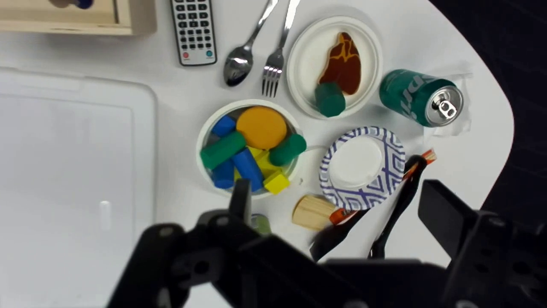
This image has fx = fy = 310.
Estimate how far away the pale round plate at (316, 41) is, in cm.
48.8
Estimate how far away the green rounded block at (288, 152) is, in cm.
42.8
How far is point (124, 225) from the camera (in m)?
0.503
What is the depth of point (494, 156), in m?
0.598
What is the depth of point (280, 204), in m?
0.548
